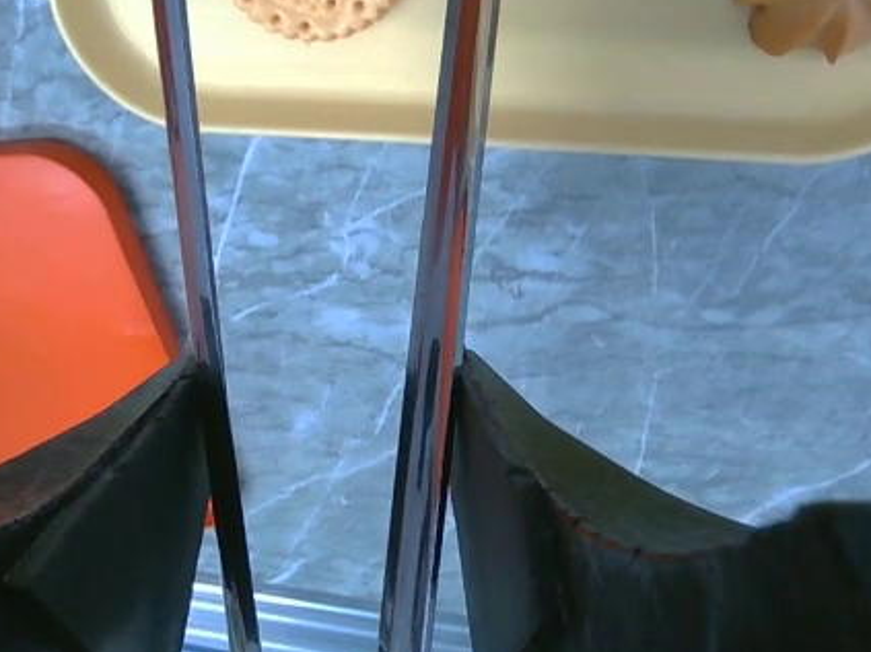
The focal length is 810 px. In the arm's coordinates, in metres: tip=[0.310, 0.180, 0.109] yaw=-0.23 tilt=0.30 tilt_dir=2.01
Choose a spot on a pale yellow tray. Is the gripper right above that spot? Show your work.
Pale yellow tray: pixel (629, 54)
Going straight down, the gripper lands at: (400, 151)
Error right in the picture ≈ 0.054 m
Error up in the picture ≈ 0.026 m
Picture right, in the arm's axes = (cos(yaw), sin(yaw)) = (cos(-0.23), sin(-0.23)) = (0.974, -0.228)
Picture up, in the arm's axes = (-sin(yaw), cos(yaw)) = (0.228, 0.974)
Move = error right × picture right + error up × picture up = 0.054 × (0.974, -0.228) + 0.026 × (0.228, 0.974) = (0.059, 0.013) m
Target = tip + move = (0.310, 0.180) + (0.059, 0.013) = (0.369, 0.193) m
Length of the move = √(0.059² + 0.013²) = 0.060 m
Lined up (within 0.02 m)? 0.060 ≥ 0.02, so no
